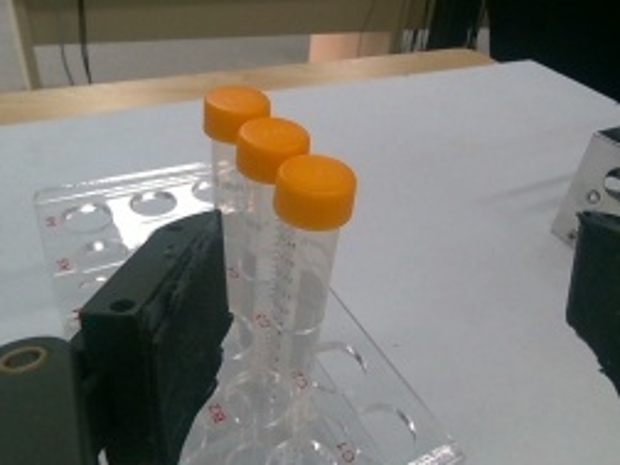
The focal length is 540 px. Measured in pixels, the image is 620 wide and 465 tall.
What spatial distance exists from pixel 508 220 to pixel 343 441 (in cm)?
25.5

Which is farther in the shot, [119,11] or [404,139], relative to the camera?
[119,11]

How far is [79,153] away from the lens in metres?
0.364

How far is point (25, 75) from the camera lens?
4.856ft

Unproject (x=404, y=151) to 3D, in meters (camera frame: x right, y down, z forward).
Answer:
(0.075, -0.063, 0.415)

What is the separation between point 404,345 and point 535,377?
64 millimetres

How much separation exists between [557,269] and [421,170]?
0.407 feet

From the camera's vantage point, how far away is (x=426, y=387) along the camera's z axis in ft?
0.781

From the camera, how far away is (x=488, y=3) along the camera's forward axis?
4.886ft

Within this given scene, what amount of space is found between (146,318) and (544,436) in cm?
20.7

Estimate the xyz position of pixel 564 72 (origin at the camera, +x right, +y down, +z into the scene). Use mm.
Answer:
(627, -393, 1275)

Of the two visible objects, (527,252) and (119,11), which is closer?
(527,252)

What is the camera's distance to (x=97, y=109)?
18.10 inches

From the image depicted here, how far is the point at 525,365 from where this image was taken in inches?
9.96

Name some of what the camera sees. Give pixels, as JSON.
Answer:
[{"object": "clear rack", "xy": [316, 461]}]

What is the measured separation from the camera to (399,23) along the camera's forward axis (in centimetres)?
180.7

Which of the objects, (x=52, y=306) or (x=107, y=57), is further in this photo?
(x=107, y=57)

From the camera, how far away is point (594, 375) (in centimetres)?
25.1
